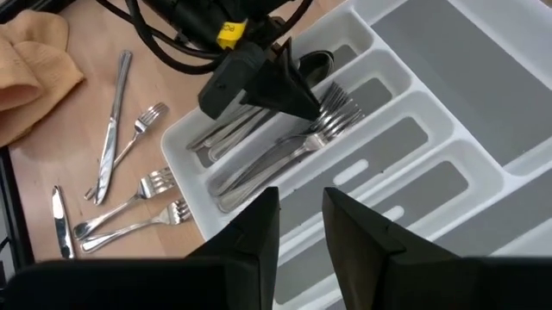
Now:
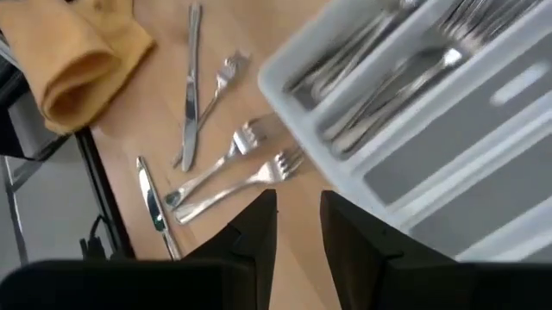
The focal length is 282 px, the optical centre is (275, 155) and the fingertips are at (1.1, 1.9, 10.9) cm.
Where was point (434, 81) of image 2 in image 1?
[297, 160]
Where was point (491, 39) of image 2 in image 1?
[334, 137]
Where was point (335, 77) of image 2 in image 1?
[227, 144]
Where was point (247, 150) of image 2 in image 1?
[151, 194]
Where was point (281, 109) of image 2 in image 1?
[177, 167]
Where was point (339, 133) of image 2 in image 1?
[225, 191]
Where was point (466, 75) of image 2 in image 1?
[317, 160]
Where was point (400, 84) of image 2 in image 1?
[273, 159]
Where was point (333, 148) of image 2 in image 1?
[219, 202]
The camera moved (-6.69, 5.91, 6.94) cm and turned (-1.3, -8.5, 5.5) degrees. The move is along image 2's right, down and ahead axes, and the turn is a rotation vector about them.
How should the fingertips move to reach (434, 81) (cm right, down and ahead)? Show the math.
Match in image 1: (297, 160)
Lens distortion: small
Corrected for the turn = (297, 160) rotated by (1.3, 8.5, -5.5) degrees = (340, 149)
Shift in x = 340 − 434 = -94 px
Pixels from centre = 340 − 275 = 65 px
Depth = (focal length × move right − pixels from centre × move ahead) ÷ shift = (282 × (-6.69) − 65 × 6.94) ÷ (-94) = (-1886.58 − 451.1) ÷ (-94) = -2337.68 ÷ (-94) = 24.9 cm
Right of the camera ≈ 14.2 cm
Down from the camera ≈ -6.6 cm
Offset = (right, down, depth) − fingertips = (14.2, -6.6, 24.9) − (1.1, 1.9, 10.9) = (13.1, -8.5, 14.0) cm
Between the fingers? no
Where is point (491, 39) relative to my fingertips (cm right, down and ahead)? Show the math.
Match in image 1: (334, 137)
Lens distortion: small
Corrected for the turn = (334, 137) rotated by (1.3, 8.5, -5.5) degrees = (377, 122)
Shift in x = 377 − 491 = -114 px
Pixels from centre = 377 − 275 = 102 px
Depth = (focal length × move right − pixels from centre × move ahead) ÷ shift = (282 × (-6.69) − 102 × 6.94) ÷ (-114) = (-1886.58 − 707.88) ÷ (-114) = -2594.46 ÷ (-114) = 22.8 cm
Right of the camera ≈ 17.7 cm
Down from the camera ≈ -9.5 cm
Offset = (right, down, depth) − fingertips = (17.7, -9.5, 22.8) − (1.1, 1.9, 10.9) = (16.6, -11.4, 11.9) cm
Between the fingers? no
